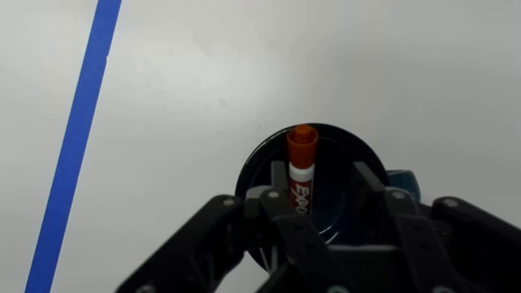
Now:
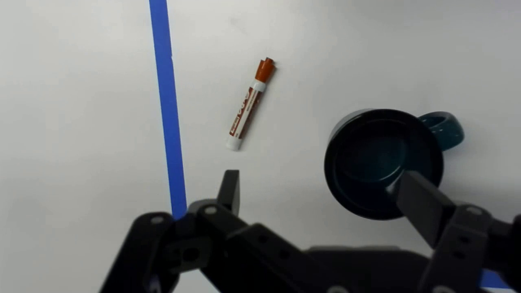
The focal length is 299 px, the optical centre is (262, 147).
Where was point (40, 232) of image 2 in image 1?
out of view
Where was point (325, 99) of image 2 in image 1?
hidden
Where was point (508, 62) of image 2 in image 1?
[490, 162]
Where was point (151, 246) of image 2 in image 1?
on the gripper
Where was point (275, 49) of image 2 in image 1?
[240, 82]
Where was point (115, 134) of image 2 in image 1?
out of view
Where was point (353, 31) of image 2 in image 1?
[332, 86]
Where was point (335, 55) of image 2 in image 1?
[307, 107]
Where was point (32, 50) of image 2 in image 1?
out of view
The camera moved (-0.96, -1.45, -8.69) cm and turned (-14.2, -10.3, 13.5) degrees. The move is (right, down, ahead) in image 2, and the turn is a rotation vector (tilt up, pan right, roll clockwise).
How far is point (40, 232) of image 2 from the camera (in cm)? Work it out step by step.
In image 1: out of view, so can't triangulate
Depth by eye ≈ 47.7 cm
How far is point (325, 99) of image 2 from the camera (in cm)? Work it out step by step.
In image 1: hidden, so can't triangulate
Depth by eye ≈ 35.4 cm
